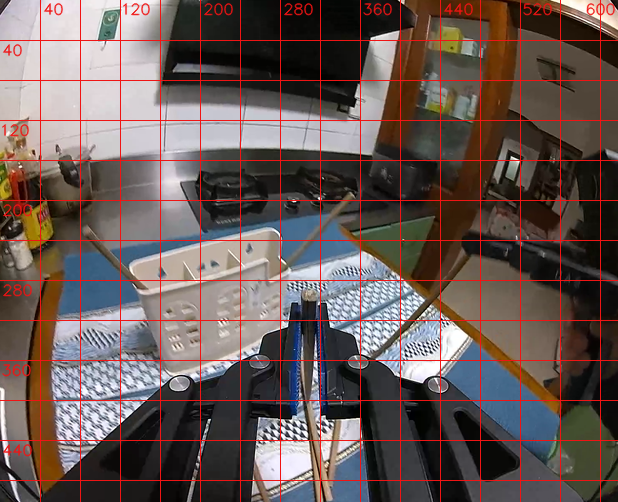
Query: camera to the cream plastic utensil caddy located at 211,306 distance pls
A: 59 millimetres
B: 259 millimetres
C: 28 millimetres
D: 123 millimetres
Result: B
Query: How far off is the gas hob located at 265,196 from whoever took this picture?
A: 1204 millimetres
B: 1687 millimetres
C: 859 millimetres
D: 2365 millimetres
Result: C
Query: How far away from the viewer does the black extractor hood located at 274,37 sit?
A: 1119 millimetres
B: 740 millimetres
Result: B
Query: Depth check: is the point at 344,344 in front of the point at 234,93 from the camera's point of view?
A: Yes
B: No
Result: A
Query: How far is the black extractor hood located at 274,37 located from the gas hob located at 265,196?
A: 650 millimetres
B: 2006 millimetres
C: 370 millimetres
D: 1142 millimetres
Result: A
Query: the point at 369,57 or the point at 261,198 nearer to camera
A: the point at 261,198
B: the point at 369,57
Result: A
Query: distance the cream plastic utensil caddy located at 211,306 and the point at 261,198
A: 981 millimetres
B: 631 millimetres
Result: B
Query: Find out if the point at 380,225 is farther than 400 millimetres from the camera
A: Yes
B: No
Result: A
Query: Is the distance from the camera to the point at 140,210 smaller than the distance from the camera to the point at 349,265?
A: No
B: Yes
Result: A
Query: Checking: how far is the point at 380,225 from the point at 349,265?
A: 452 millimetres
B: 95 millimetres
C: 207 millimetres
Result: A
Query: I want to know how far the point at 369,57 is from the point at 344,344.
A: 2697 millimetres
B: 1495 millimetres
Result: B
